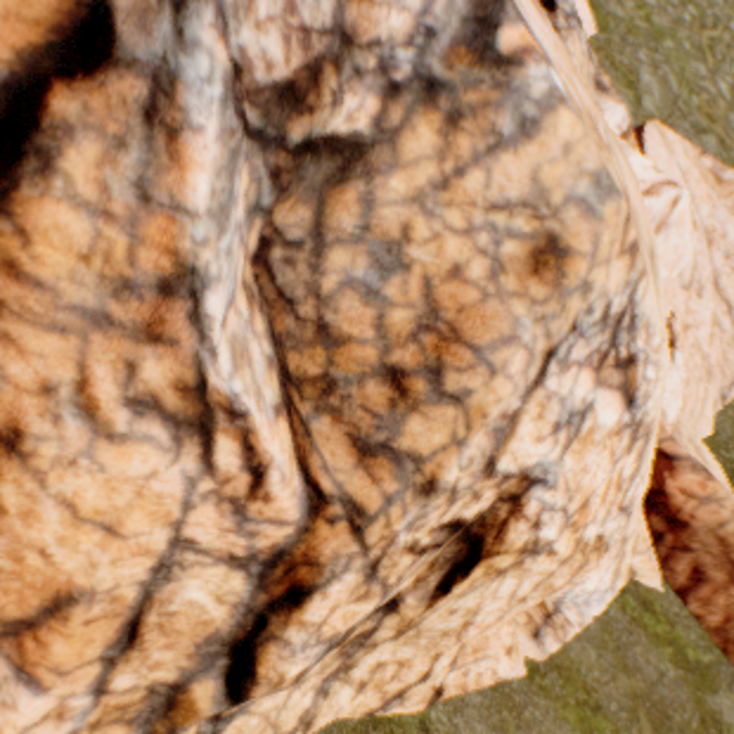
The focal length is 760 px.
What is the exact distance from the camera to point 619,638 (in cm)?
1307

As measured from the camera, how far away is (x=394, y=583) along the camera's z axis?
24.0 feet

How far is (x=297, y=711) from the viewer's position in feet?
27.8

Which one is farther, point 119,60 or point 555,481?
point 555,481

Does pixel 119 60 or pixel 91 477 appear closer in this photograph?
pixel 119 60

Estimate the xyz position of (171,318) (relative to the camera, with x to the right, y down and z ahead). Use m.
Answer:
(-1.43, -0.32, 5.50)

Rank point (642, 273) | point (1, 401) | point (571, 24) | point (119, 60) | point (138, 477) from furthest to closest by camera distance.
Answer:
point (571, 24)
point (642, 273)
point (138, 477)
point (1, 401)
point (119, 60)

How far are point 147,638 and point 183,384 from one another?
99.9 inches

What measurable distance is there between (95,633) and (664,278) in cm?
1331

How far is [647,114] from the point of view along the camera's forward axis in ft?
74.5

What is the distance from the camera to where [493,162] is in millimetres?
7085

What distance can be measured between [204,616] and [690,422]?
1489 centimetres

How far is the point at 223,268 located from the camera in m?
5.80

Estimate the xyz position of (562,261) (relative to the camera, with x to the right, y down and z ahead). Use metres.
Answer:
(1.74, -0.89, 7.19)

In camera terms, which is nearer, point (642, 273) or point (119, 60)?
point (119, 60)

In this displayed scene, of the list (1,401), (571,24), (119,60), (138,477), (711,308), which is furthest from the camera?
(711,308)

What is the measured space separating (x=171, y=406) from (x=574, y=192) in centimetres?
411

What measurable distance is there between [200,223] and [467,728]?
8198 millimetres

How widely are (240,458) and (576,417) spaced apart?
3608 mm

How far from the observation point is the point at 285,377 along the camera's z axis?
260 inches

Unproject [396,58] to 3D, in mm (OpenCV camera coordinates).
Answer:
(219, -2551, 6860)

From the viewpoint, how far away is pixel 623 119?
14.8 meters

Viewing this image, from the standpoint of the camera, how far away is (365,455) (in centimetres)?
667
